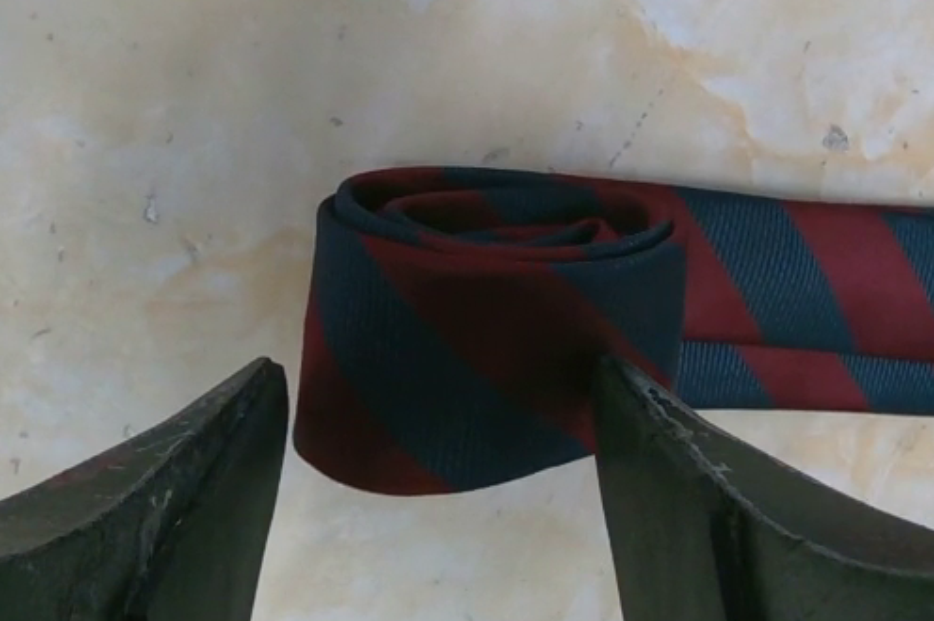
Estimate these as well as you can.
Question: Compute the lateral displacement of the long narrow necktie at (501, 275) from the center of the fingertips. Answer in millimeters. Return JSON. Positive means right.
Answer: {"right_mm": 11}

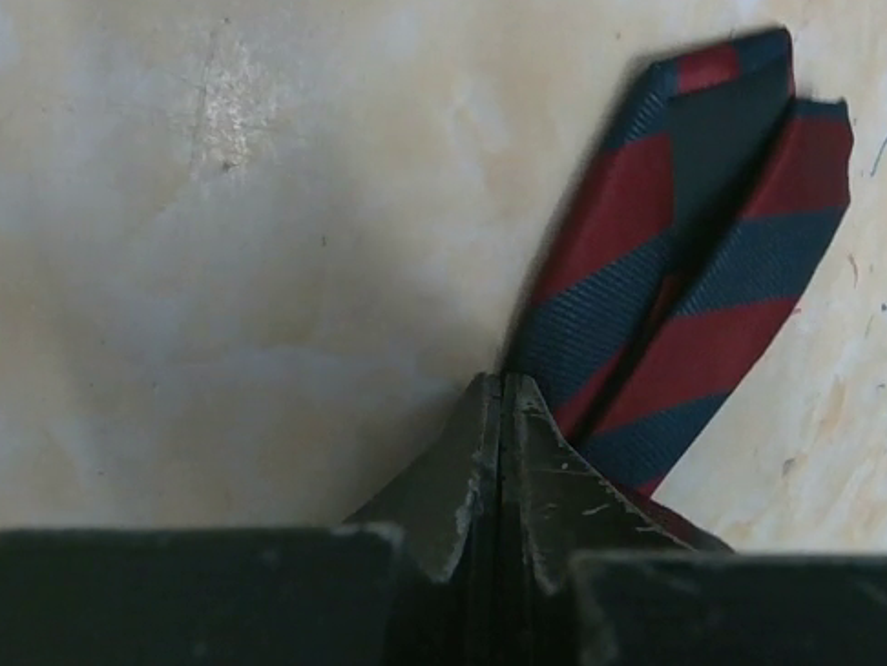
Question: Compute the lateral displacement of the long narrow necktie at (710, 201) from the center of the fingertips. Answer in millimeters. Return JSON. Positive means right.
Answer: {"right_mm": 46}

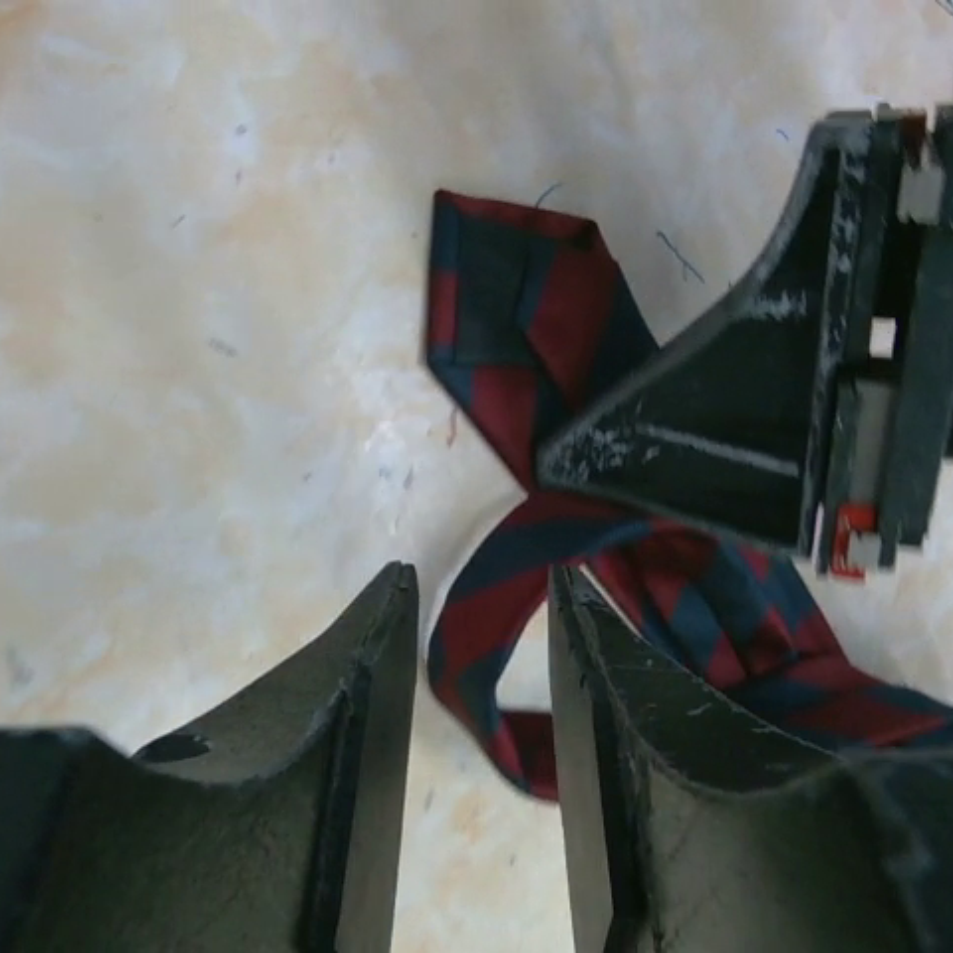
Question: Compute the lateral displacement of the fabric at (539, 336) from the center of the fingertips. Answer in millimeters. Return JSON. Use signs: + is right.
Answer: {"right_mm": 17}

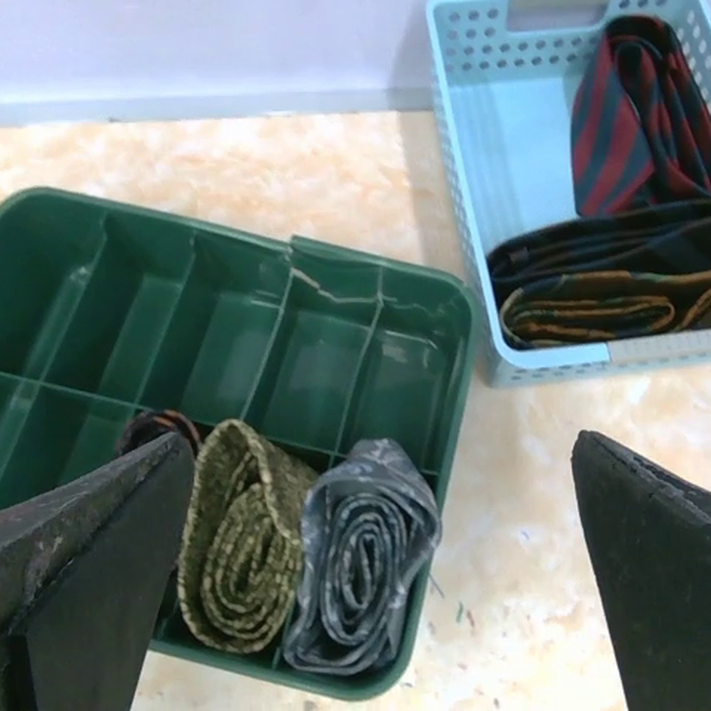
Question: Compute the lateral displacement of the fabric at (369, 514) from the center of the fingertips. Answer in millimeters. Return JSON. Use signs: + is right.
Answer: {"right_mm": -12}

